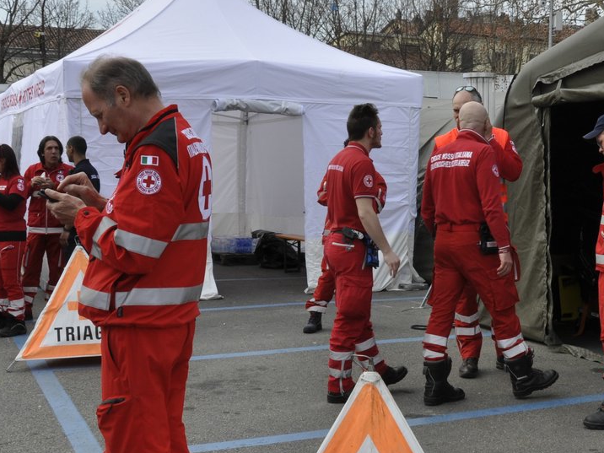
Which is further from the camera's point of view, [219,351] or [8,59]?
[8,59]

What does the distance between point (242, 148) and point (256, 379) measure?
363 inches

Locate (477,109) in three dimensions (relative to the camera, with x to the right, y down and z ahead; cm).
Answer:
(131, -88, 662)

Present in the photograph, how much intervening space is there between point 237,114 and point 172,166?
12766mm

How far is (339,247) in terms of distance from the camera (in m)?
6.56

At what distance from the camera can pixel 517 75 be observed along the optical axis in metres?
8.52

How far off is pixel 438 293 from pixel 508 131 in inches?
105

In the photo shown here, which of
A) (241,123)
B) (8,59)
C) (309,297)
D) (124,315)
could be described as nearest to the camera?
(124,315)

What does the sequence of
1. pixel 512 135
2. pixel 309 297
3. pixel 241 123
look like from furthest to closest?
pixel 241 123
pixel 309 297
pixel 512 135

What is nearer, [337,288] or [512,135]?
[337,288]

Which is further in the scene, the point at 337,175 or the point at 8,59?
the point at 8,59

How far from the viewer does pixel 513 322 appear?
6.35m

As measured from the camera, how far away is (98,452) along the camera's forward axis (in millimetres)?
5676

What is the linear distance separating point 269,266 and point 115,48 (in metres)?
4.78

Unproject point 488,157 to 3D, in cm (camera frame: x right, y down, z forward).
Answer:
(133, -50, 629)

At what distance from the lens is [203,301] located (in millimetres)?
11768

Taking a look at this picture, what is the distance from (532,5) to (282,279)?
14.1 meters

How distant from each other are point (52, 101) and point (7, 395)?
17.7ft

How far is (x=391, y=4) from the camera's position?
33429mm

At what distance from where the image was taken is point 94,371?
794 centimetres

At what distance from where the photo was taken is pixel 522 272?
8324mm

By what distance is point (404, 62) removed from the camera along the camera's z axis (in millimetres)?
33477

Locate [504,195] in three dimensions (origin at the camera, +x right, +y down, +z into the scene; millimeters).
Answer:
(1553, -244, 6778)
